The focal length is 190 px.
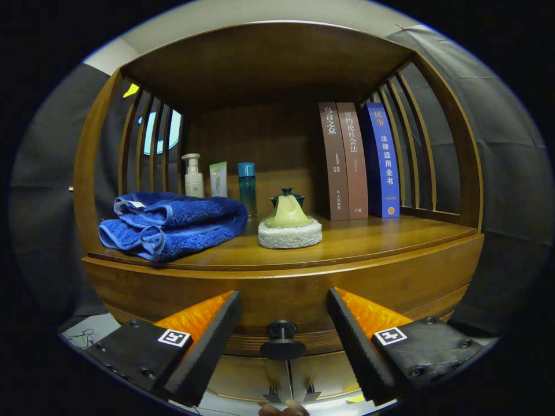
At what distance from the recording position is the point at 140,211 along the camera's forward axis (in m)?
0.201

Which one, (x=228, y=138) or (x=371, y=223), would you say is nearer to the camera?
(x=371, y=223)

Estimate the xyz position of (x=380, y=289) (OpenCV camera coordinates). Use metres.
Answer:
(0.087, 0.079, 0.129)

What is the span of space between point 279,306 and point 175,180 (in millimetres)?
478

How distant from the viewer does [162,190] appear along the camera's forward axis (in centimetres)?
40.5

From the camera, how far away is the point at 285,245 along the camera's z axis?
0.190 m

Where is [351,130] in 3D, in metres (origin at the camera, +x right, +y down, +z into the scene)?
(0.138, -0.170, 0.309)

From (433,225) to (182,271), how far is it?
1.057 feet

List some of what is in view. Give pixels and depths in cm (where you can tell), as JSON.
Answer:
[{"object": "smooth yellow-green lidded cup", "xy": [287, 211], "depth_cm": 21.6}, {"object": "plush folded blue towel", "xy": [173, 222], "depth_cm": 18.0}, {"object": "closed drawer", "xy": [286, 294], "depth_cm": 13.0}, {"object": "round black drawer knob", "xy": [282, 339]}, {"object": "pale green tube", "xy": [218, 179], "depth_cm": 42.7}, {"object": "glossy wooden counter", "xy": [373, 237], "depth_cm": 19.7}]

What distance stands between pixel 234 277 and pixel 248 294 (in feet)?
0.065

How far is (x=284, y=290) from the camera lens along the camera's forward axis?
0.130m

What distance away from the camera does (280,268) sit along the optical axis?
14.4 centimetres

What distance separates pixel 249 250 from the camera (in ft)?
0.618

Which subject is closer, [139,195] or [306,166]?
[139,195]

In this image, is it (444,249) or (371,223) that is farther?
(371,223)

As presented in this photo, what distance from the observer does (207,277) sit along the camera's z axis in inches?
5.20

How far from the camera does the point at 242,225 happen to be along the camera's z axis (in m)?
0.283
